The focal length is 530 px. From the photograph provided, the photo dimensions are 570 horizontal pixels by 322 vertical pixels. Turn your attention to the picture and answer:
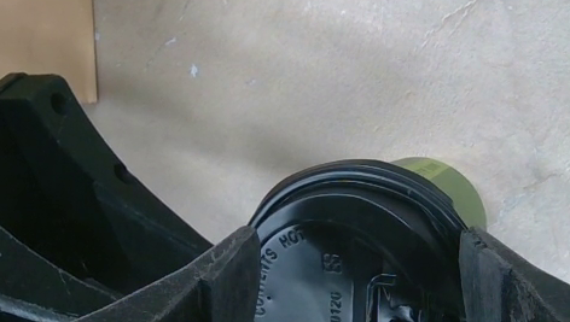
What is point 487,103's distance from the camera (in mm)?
240

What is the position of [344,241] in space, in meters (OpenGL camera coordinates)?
(0.018, -0.024, -0.154)

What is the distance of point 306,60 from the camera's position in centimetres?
27.9

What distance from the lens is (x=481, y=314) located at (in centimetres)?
11.6

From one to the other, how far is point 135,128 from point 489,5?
8.52 inches

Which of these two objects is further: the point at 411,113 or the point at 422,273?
the point at 411,113

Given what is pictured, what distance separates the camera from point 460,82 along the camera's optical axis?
245mm

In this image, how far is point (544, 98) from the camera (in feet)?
0.749

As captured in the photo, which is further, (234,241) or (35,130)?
(35,130)

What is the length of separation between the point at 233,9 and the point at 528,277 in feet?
0.771

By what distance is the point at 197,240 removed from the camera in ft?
0.669

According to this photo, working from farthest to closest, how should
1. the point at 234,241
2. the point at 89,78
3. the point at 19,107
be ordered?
the point at 89,78 → the point at 19,107 → the point at 234,241

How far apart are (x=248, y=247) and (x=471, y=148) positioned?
153mm

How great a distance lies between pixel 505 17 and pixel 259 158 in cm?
14.9

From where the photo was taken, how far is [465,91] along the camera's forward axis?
0.244 metres

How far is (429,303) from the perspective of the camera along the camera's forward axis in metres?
0.145

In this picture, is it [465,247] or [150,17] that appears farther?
[150,17]

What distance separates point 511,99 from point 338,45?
0.090 m

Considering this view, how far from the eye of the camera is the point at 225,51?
30.0cm

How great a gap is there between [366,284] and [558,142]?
13.4 centimetres

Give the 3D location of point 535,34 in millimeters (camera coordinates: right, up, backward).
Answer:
(113, 58, -226)

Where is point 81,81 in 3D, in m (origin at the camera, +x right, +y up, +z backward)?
(-0.120, 0.048, -0.339)

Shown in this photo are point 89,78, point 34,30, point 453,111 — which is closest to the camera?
point 453,111
